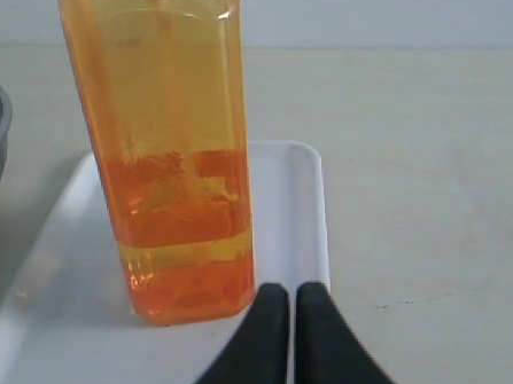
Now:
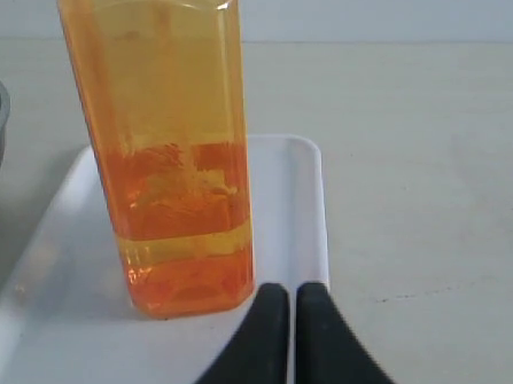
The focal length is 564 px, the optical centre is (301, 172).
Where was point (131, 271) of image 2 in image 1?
[132, 277]
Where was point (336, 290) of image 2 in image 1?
[337, 294]
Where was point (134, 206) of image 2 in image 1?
[136, 213]
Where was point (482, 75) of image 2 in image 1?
[482, 81]
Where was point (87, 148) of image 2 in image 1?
[89, 154]
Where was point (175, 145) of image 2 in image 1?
[176, 152]
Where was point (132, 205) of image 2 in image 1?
[134, 212]
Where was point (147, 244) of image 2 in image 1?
[148, 251]
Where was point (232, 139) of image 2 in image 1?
[233, 146]
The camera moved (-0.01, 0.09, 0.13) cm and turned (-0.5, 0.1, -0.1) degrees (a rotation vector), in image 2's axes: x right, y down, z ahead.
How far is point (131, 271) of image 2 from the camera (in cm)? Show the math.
Same point in image 1: (132, 277)
Lens distortion: small
Without the rotation = (132, 277) rotated by (0.5, -0.1, 0.1) degrees = (131, 272)
Parallax in y = 272 - 271 = 1 px, too small to triangulate
Depth ≈ 31.4 cm
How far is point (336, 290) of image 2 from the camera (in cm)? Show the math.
Same point in image 1: (337, 294)
Lens distortion: small
Without the rotation = (337, 294) rotated by (0.5, -0.1, 0.1) degrees = (336, 289)
Parallax in y = 289 - 290 = -1 px, too small to triangulate
Depth ≈ 35.2 cm
